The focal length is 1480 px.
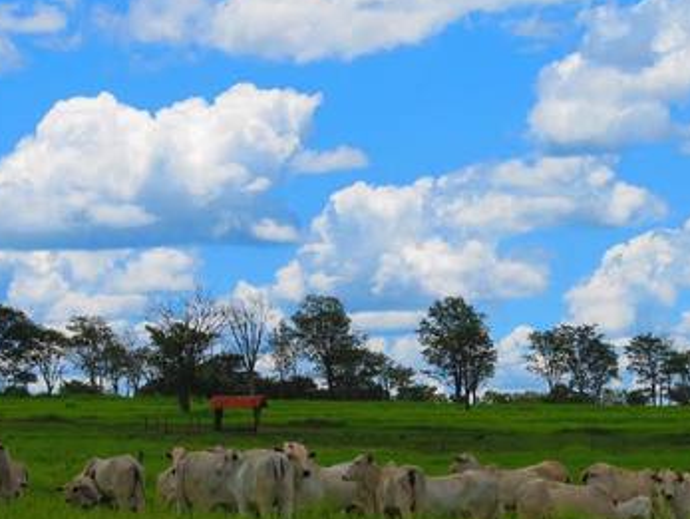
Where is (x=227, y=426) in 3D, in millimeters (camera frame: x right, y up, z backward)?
(-4767, -6821, -60721)

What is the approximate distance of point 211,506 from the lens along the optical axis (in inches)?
927

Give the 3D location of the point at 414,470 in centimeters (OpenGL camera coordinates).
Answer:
(102, -310, -2166)

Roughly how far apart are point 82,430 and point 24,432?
2.62 meters

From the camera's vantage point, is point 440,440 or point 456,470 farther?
point 440,440

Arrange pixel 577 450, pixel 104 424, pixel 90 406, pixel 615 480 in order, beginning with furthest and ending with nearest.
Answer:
1. pixel 90 406
2. pixel 104 424
3. pixel 577 450
4. pixel 615 480

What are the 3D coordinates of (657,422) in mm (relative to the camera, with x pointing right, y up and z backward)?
(14491, -7582, -67892)

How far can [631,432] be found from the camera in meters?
59.4

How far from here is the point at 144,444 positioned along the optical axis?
1849 inches

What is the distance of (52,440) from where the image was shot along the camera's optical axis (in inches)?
1876

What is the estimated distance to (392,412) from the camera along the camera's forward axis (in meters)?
76.4

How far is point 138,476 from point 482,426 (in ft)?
133

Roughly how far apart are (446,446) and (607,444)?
259 inches

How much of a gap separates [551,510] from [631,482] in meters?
4.59

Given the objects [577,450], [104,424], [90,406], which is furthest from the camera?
[90,406]

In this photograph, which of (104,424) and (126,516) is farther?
(104,424)

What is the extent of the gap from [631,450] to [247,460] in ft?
91.2

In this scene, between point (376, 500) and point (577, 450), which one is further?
point (577, 450)

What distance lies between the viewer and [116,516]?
19625 mm

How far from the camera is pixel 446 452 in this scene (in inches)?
1802

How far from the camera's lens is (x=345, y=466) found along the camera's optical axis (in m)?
24.3

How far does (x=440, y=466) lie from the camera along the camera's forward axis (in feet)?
128

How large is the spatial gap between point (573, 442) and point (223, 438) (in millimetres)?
12522
